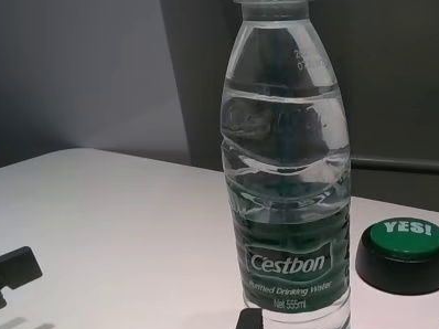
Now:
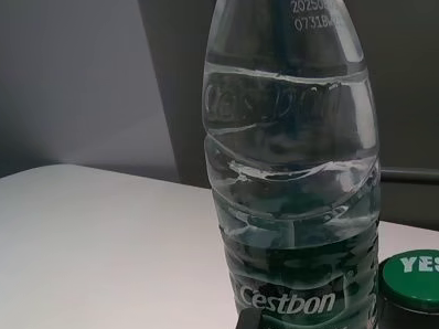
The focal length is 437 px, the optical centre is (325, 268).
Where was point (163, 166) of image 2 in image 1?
[177, 149]
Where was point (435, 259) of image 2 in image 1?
[410, 223]
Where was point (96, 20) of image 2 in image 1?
[120, 19]
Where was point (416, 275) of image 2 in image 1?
[396, 234]
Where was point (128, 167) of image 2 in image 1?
[143, 150]
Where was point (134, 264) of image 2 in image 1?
[163, 230]
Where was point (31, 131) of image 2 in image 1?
[52, 117]
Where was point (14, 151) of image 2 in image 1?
[35, 135]
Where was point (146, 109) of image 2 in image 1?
[163, 99]
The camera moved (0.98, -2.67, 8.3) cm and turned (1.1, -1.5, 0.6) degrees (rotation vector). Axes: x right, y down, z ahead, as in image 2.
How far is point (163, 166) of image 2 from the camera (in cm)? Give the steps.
Same point in image 1: (177, 149)
Lens distortion: small
Corrected for the turn = (177, 149) rotated by (-1.1, 1.5, -0.6) degrees = (189, 160)
Shift in x = 189 − 163 = 26 px
Pixels from centre = 189 − 325 = -136 px
Depth = (focal length × move right − pixels from centre × move ahead) / shift = (437 × 0.98 − (-136) × 8.3) / 26 = (428.26 − (-1128.8)) / 26 = 1557.06 / 26 = 59.9 cm
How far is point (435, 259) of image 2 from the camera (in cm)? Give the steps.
Same point in image 1: (410, 223)
Lens distortion: small
Corrected for the turn = (410, 223) rotated by (-1.1, 1.5, -0.6) degrees = (421, 230)
Shift in y = 230 − 259 = -29 px
Pixels from centre = 230 − 268 = -38 px
Depth = (focal length × move down − pixels from centre × move ahead) / shift = (437 × (-2.67) − (-38) × 8.3) / (-29) = (-1166.79 − (-315.4)) / (-29) = -851.39 / (-29) = 29.4 cm
